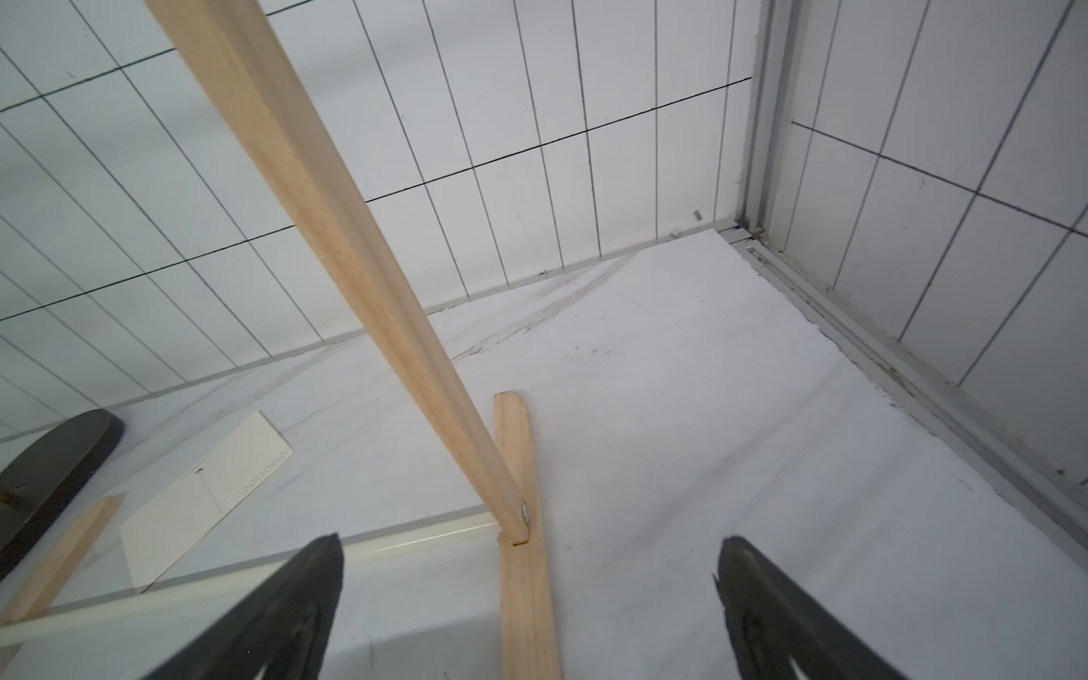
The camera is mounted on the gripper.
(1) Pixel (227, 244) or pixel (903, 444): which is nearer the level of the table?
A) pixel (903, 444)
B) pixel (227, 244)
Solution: A
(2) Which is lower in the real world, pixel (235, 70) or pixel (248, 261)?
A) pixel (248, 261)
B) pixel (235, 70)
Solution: A
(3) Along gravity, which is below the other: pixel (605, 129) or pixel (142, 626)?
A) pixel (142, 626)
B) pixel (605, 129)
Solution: A
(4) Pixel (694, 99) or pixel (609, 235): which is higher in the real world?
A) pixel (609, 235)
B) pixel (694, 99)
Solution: B
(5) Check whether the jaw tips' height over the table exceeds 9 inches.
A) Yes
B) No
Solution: B
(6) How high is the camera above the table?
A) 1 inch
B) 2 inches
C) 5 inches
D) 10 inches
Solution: D
